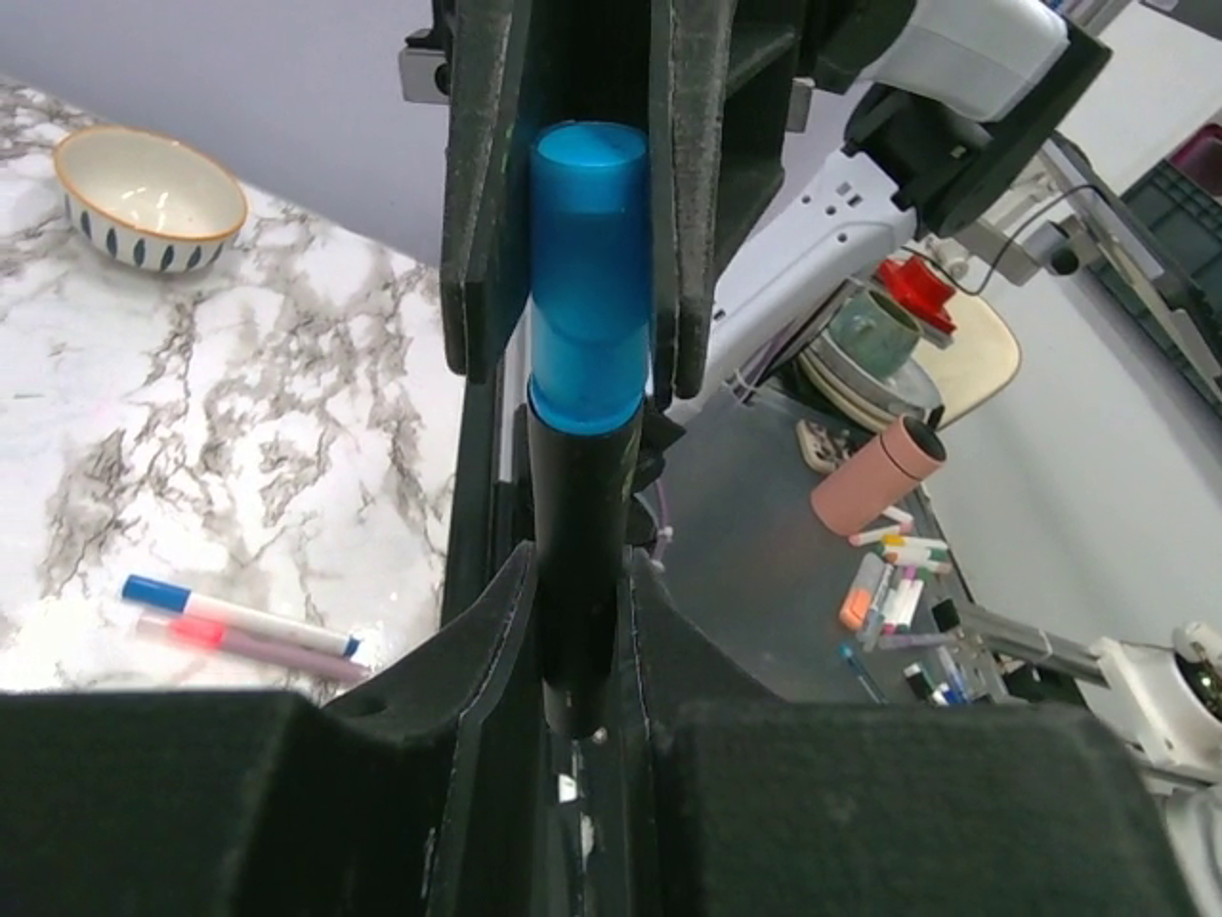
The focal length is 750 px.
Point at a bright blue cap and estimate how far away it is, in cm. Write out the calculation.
Position in the image: (592, 285)
Endpoints: (591, 123), (591, 434)
Span in pixels = 434 − 123 = 311 px
Physical span ≈ 3.9 cm
Distance = focal length × physical span / span in pixels = 750 × 3.9 / 311 = 9.4 cm
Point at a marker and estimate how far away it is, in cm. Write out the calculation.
Position in the image: (176, 600)
Endpoints: (125, 586), (355, 648)
Span in pixels = √((355 − 125)² + (648 − 586)²) = 238 px
Physical span ≈ 12.0 cm
Distance = focal length × physical span / span in pixels = 750 × 12.0 / 238 = 37.8 cm
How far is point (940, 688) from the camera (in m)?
0.713
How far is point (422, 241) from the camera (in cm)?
74.0
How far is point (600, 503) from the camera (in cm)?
11.3
